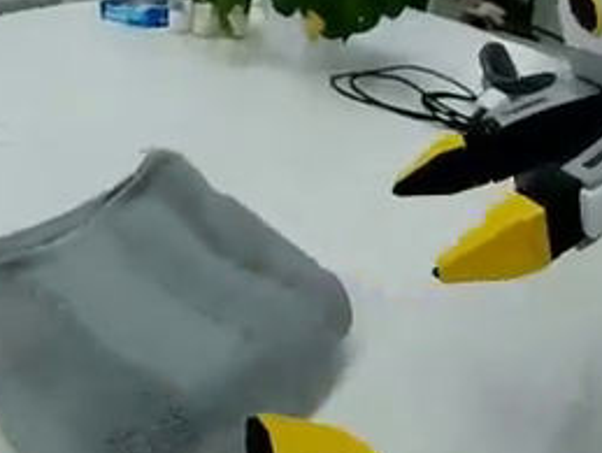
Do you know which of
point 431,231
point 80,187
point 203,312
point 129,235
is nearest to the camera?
point 203,312

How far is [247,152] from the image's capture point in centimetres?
47.0

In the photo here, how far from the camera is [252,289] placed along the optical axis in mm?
248

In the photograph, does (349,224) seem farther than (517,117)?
Yes

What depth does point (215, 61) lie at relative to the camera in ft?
2.31

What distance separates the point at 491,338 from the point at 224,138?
31.7cm

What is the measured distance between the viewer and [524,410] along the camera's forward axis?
274 millimetres

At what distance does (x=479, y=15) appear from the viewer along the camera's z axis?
5.96 m

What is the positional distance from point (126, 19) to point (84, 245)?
0.76 m

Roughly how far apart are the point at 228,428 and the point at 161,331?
0.182ft

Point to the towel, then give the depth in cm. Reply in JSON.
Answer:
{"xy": [129, 319], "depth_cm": 22.0}

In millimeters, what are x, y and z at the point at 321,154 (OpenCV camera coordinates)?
(22, -71, 499)

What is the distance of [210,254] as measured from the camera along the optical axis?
26.4cm

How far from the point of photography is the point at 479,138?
256 millimetres

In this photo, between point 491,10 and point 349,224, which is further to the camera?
point 491,10

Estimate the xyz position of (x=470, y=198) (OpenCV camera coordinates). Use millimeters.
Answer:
(178, -25, 487)

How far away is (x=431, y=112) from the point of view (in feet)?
2.19

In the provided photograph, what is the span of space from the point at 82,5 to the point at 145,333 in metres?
1.04
